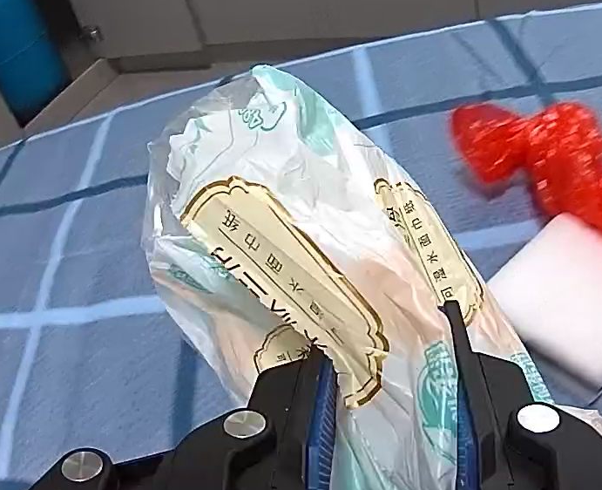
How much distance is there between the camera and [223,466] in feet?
0.233

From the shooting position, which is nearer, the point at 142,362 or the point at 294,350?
the point at 294,350

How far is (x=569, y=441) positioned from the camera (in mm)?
67

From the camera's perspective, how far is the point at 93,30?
5.449 feet

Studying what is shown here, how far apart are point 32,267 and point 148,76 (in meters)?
1.527

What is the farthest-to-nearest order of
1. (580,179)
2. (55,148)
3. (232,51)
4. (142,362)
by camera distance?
(232,51) > (55,148) > (142,362) > (580,179)

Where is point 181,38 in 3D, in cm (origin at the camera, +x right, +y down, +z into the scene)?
(-38.1, -61.5, 153.9)

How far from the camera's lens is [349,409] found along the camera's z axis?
0.341 ft

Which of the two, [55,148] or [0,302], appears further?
[55,148]

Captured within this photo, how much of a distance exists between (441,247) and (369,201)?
0.063ft

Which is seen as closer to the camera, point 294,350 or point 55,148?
point 294,350

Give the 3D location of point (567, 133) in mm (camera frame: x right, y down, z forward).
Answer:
(113, -46, 206)

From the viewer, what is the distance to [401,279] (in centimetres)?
10.7

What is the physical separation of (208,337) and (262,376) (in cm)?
2.7

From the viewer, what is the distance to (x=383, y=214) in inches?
4.72

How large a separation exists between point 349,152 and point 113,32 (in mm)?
1770

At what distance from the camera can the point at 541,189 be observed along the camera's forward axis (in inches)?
8.50

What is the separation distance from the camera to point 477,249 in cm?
23.1

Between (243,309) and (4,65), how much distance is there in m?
1.759

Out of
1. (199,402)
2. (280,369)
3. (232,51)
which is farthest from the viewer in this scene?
(232,51)

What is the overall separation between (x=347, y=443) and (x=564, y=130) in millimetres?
171

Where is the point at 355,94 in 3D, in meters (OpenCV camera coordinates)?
(0.034, -0.098, 0.341)

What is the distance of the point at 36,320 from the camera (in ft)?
0.940
